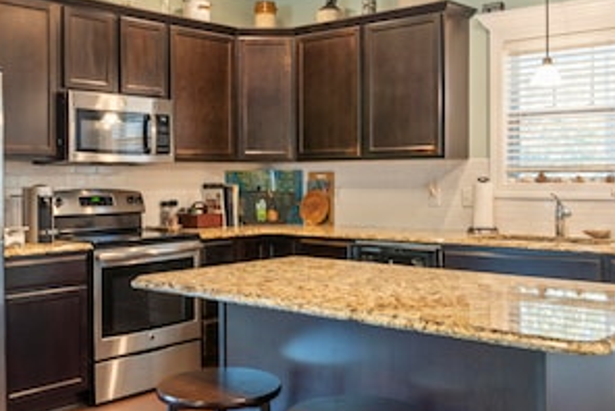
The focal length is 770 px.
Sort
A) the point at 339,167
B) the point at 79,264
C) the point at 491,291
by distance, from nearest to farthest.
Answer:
the point at 491,291 < the point at 79,264 < the point at 339,167

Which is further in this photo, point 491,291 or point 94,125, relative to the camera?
point 94,125

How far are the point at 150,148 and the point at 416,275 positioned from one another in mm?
2687

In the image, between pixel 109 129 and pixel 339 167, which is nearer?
pixel 109 129

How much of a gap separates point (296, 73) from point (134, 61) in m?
1.24

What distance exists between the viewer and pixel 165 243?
4736 mm

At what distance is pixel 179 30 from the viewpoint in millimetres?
5273

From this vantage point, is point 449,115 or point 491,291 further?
point 449,115

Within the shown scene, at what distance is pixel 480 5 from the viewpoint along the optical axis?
5.00 meters

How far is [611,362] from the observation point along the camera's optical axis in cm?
234

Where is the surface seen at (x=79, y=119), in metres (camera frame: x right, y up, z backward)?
(-1.37, 0.52, -4.61)

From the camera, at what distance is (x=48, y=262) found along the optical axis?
13.6 ft

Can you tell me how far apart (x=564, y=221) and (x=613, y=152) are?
50cm

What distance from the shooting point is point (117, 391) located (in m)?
4.51

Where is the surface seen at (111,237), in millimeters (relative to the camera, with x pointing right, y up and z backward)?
(-1183, -191, -4639)

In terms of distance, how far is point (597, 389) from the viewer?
2244 millimetres

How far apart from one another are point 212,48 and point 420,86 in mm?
1562

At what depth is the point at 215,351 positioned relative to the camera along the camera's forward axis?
5190mm

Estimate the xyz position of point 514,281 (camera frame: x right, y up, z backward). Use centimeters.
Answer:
(74, -27, -274)

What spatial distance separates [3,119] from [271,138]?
2165 millimetres

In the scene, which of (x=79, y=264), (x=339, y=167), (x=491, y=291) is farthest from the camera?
(x=339, y=167)

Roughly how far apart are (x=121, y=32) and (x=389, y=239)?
2156mm

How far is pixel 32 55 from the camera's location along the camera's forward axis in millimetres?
4423
